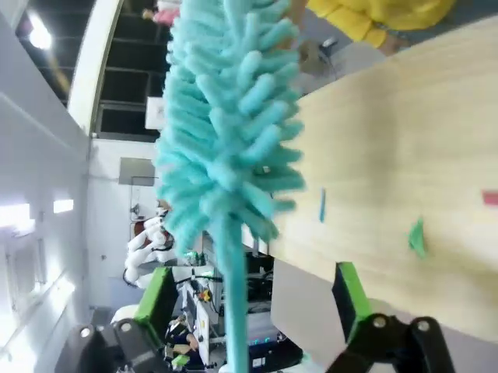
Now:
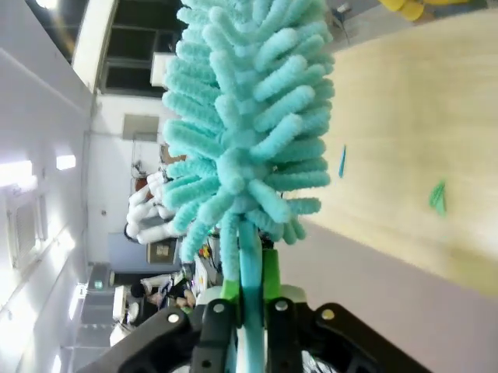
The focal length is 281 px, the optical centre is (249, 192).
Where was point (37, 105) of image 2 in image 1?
[34, 148]
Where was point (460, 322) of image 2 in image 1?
[463, 348]
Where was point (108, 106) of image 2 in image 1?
[104, 149]
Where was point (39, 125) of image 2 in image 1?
[36, 168]
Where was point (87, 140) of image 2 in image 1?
[85, 184]
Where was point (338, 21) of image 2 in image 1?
[325, 56]
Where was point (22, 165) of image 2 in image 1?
[21, 208]
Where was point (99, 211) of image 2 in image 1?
[99, 256]
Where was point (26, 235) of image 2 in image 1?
[25, 277]
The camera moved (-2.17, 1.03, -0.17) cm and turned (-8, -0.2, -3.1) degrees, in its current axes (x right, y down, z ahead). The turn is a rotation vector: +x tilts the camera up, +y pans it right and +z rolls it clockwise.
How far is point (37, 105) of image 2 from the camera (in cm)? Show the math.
In image 1: (34, 148)
Lens distortion: too large to triangulate
Depth by eye ≈ 262.0 cm
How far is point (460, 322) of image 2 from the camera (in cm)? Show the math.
In image 1: (463, 348)
Lens distortion: too large to triangulate
Depth by eye ≈ 39.0 cm
